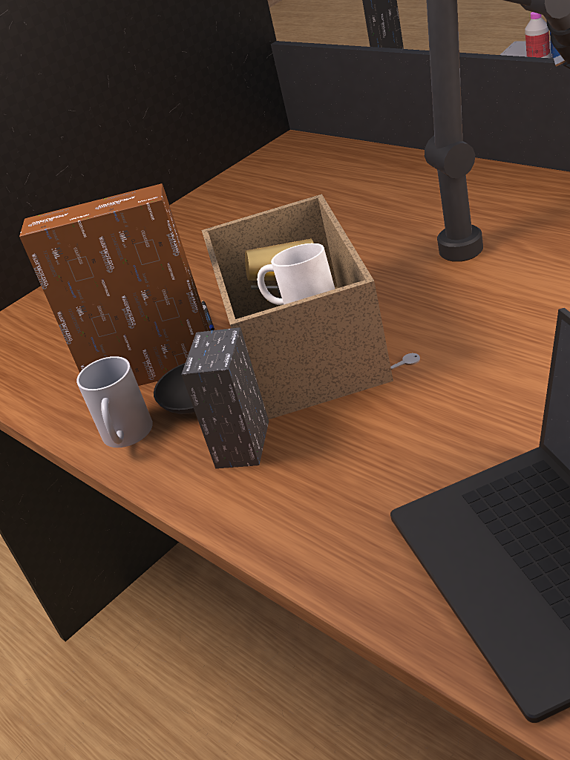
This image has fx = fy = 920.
1. Find the depth of the spot at pixel (363, 349).
a: 1 foot
b: 7 feet
c: 2 feet
d: 4 feet
d: 4 feet
2. From this vantage point, how far off is the key at (407, 360)?
a: 10 feet
b: 4 feet
b: 4 feet
3. What is the depth value of the box at (118, 280)?
a: 4 feet
b: 8 feet
c: 2 feet
a: 4 feet
